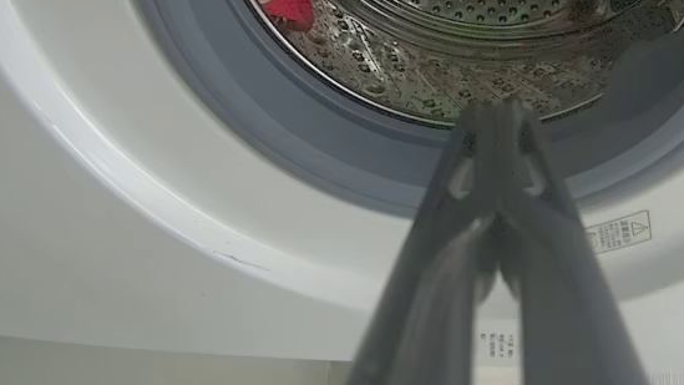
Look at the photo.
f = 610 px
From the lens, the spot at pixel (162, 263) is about 18.0 in away.
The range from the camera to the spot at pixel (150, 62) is 14.9 in.
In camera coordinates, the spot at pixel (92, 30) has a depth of 14.7 in.
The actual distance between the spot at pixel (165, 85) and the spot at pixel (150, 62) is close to 0.6 in.
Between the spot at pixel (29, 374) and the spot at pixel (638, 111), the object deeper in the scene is the spot at pixel (29, 374).
